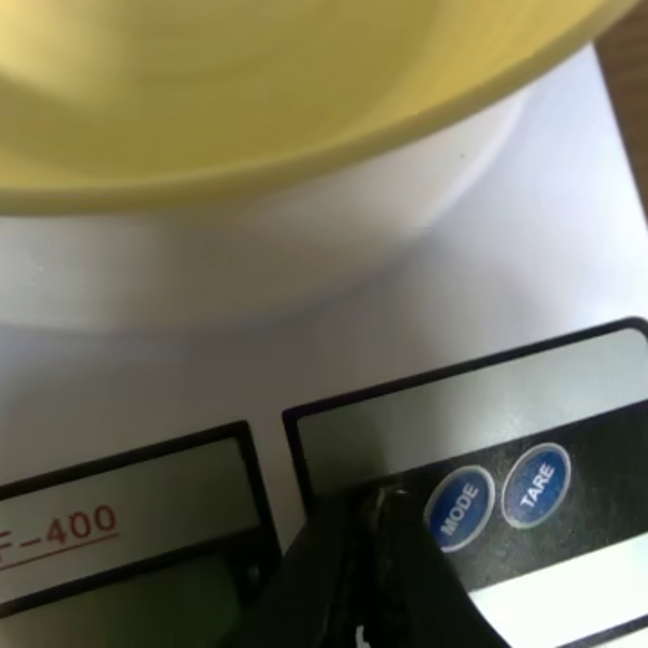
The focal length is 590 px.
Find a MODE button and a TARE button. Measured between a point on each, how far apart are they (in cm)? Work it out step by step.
MODE button: at (459, 508), depth ≈ 9.9 cm
TARE button: at (537, 485), depth ≈ 10.2 cm
Offset across the image ≈ 1.4 cm
Depth offset = 10.2 - 9.9 = 0.3 cm
Distance = sqrt(offset across the image^2 + depth offset^2) = sqrt(1.4^2 + 0.3^2) = 1.4 cm
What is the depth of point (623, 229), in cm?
10.6
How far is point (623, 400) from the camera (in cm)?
10.5
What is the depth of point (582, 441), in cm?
10.3
